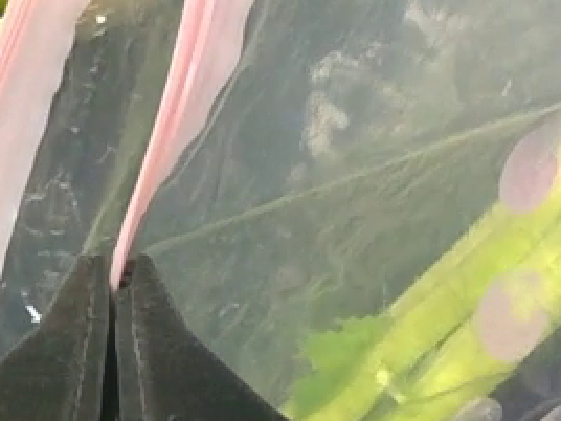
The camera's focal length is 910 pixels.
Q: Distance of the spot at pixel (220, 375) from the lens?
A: 4in
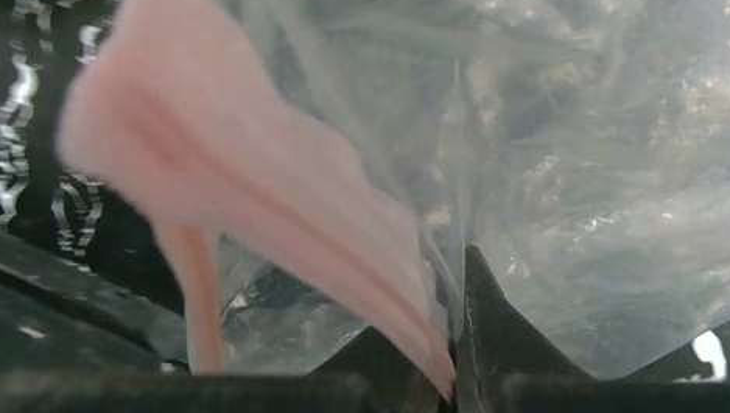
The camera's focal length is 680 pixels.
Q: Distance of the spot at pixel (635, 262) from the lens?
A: 11in
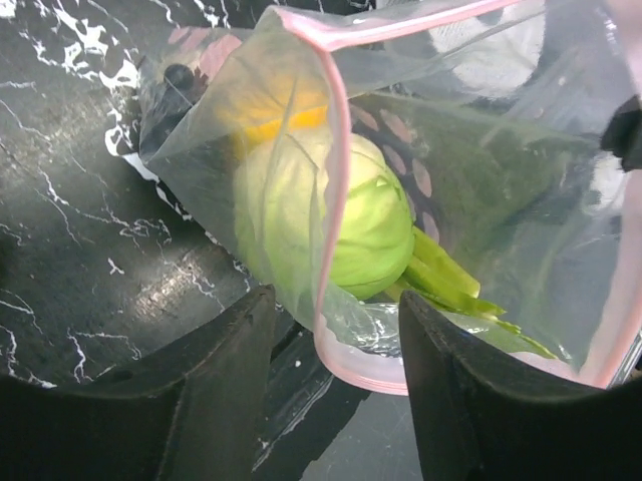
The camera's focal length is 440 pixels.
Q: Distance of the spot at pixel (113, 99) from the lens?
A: 13in
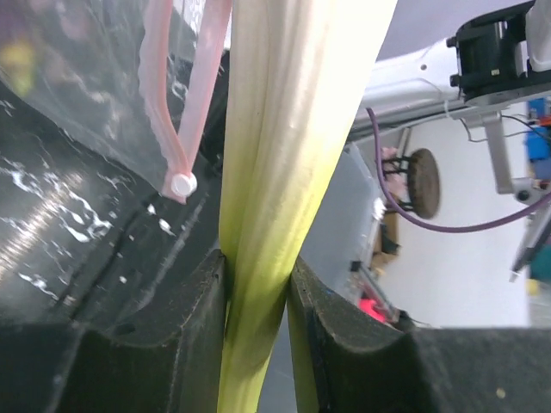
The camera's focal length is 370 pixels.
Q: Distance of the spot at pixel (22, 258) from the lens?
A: 14in
